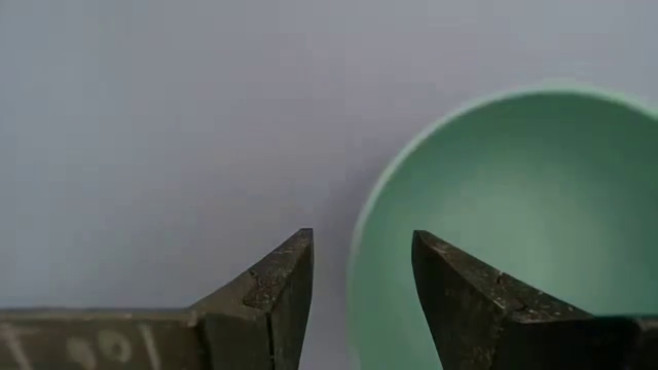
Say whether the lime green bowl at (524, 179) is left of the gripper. no
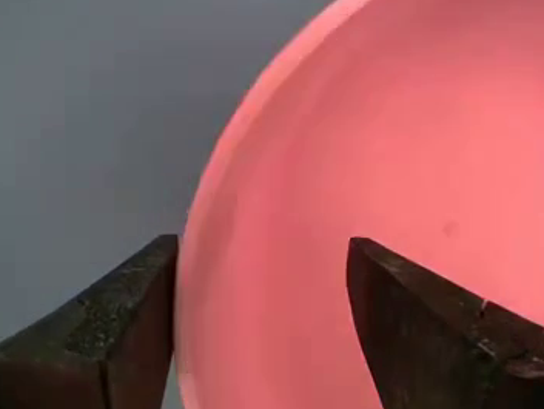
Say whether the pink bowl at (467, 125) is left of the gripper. no
